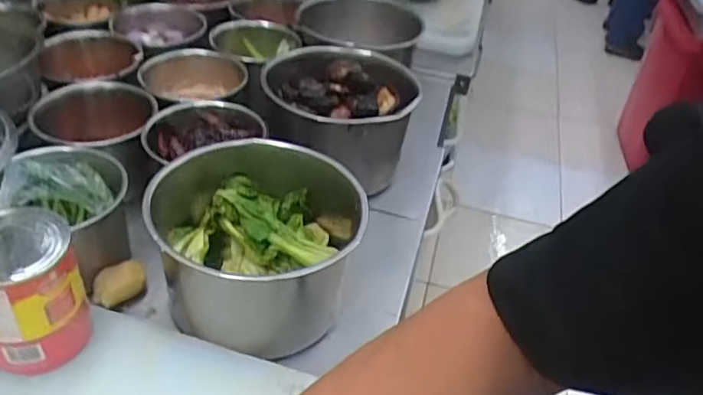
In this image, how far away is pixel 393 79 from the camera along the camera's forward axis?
716 mm

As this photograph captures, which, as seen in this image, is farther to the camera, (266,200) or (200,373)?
(266,200)

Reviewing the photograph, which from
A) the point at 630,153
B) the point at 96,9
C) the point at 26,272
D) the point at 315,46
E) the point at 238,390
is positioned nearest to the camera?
the point at 26,272

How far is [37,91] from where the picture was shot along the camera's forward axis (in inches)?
24.00

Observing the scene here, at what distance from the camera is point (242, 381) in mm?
450

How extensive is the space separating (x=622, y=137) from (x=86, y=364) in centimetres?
223.7

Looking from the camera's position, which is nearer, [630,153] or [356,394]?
[356,394]

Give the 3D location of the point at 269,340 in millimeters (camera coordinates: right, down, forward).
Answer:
(-68, 120, 493)

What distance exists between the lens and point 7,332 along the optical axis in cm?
40.2

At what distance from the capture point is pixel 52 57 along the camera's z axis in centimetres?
73.0

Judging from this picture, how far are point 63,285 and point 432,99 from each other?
24.58 inches

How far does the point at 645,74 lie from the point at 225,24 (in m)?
1.941

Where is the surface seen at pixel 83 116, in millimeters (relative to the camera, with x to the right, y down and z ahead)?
(-287, -87, 630)

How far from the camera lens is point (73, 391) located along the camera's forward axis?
431 millimetres

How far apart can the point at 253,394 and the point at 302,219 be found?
0.545 ft

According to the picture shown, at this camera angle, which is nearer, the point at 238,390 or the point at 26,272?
the point at 26,272

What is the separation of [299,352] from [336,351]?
0.108 feet

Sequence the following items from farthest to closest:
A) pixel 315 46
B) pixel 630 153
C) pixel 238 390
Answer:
pixel 630 153 > pixel 315 46 > pixel 238 390

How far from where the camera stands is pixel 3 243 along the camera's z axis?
40.1cm

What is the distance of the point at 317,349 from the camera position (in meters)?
0.503

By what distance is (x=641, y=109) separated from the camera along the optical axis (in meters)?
2.209

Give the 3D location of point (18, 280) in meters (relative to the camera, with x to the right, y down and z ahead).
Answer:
(-0.212, 0.053, 0.376)

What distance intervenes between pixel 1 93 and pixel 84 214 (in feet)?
0.458
